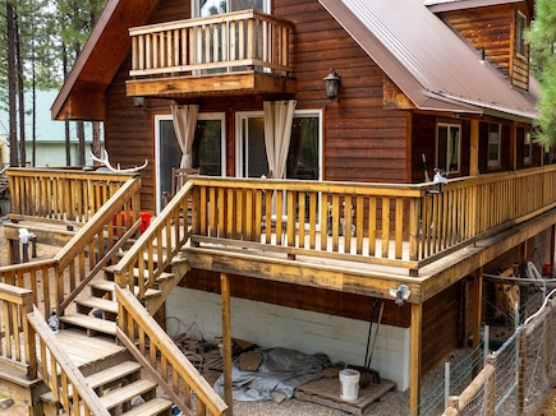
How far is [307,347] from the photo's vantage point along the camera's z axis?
10.2 metres

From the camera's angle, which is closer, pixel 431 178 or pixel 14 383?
pixel 14 383

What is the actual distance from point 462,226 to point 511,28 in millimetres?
7169

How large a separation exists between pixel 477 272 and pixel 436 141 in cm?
229

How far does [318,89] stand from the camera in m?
9.70

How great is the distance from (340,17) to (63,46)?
1775 cm

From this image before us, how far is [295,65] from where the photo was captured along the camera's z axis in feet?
32.5

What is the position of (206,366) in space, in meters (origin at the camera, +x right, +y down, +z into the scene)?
(-1.22, 2.73, 10.16)

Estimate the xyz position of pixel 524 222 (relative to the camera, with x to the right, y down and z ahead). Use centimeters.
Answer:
(473, 28, 1098)

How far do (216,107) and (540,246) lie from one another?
1051 centimetres

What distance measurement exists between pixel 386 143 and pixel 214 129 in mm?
3627

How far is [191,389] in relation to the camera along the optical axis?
278 inches

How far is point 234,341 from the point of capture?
36.3 ft

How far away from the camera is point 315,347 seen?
1015 cm

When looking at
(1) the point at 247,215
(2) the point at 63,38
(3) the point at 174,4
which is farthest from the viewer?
(2) the point at 63,38

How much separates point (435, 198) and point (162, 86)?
17.3 ft

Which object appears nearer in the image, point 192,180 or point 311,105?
point 192,180

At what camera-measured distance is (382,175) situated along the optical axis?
9109mm

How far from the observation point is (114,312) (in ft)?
24.9

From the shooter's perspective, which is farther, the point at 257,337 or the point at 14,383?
the point at 257,337

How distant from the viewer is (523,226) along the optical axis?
10490mm

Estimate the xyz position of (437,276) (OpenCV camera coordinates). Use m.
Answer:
(1.92, 0.82, 6.94)

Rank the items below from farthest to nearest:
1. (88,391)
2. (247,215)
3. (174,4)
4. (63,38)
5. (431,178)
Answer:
(63,38)
(174,4)
(431,178)
(247,215)
(88,391)
